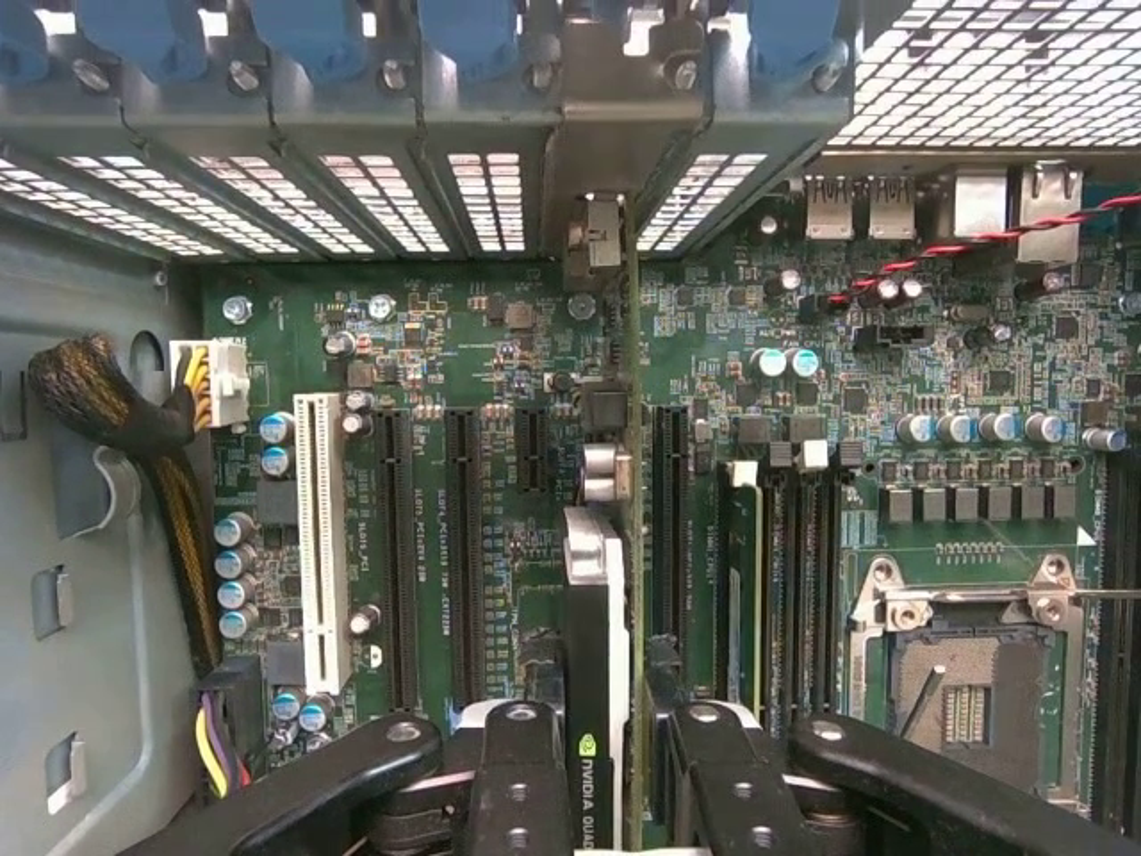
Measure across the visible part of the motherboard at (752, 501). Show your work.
Actual size ~ 27.6 cm
Edges: (214, 471), (1104, 522)
Size in pixels = sqrt((1104 - 214)**2 + (522 - 471)**2) = 891 px
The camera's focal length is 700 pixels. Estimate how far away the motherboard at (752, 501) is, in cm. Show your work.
Distance = focal length * actual size / size in pixels = 700 * 27.6 / 891 = 21.7 cm
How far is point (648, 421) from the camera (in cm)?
21.0
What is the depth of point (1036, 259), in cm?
18.5
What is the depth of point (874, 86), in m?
0.137
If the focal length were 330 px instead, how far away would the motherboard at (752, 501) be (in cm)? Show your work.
Distance = focal length * actual size / size in pixels = 330 * 27.6 / 891 = 10.2 cm
